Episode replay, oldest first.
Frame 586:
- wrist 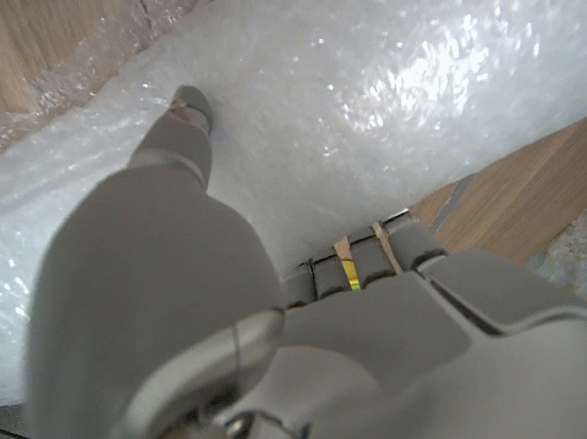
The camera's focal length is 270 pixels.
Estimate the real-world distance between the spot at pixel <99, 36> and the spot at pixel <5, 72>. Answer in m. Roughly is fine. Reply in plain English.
Approximately 0.05 m.
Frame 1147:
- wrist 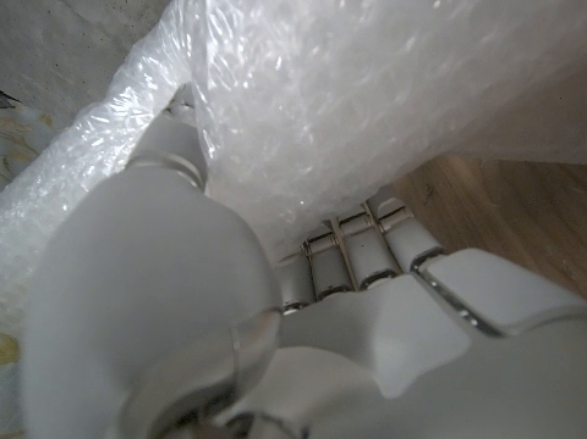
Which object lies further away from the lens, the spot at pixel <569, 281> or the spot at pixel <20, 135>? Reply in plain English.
The farther one is the spot at pixel <20, 135>.
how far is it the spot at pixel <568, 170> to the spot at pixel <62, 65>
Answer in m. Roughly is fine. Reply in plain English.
They're about 1.21 m apart.
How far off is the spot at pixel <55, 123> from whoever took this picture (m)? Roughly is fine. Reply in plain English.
0.79 m from the camera.
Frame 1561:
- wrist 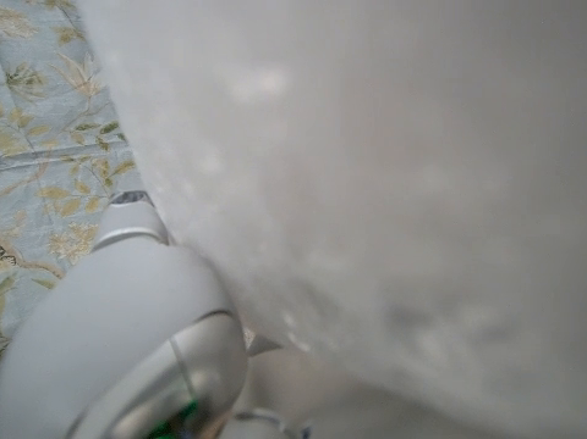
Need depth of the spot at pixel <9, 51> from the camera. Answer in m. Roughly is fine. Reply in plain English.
I'd estimate 0.51 m.
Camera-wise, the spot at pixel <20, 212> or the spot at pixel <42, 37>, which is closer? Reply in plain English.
The spot at pixel <20, 212>.
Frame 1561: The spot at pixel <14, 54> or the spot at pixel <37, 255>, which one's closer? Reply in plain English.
The spot at pixel <37, 255> is closer to the camera.
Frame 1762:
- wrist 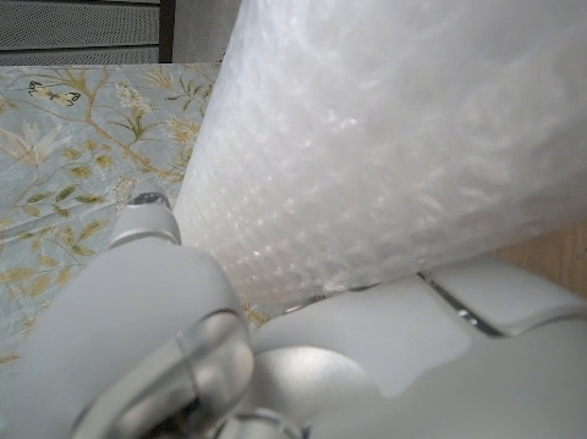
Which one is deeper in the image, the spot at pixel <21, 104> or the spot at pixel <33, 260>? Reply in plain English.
Looks like the spot at pixel <21, 104>.
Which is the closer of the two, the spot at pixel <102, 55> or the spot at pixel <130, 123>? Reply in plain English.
The spot at pixel <130, 123>, by the look of it.
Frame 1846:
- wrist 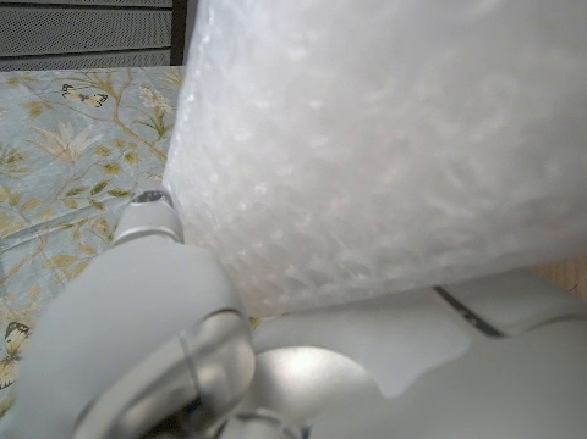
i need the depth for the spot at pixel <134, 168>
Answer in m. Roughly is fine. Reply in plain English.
0.61 m from the camera.
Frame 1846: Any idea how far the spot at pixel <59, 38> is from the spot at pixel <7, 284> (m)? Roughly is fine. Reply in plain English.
Looks like 1.27 m.
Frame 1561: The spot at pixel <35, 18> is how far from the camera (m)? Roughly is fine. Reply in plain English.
The spot at pixel <35, 18> sits about 0.55 m away.
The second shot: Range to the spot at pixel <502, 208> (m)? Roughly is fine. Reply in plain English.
I'd say 0.22 m.
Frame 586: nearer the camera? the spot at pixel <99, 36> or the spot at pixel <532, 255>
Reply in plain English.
The spot at pixel <99, 36> sits closer.
